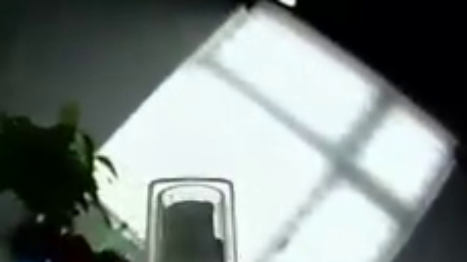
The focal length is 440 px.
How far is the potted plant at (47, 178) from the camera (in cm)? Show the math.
Actual size ≈ 31.9 cm
Opposite edges: (16, 115), (71, 227)
Apparent size = √((71 - 16)² + (227 - 115)²) = 125 px
Distance from the camera = focal length · actual size / apparent size = 440 · 31.9 / 125 = 112.3 cm
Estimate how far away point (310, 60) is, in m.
2.568
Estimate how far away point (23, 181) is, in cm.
96.8
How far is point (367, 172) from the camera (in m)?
2.333
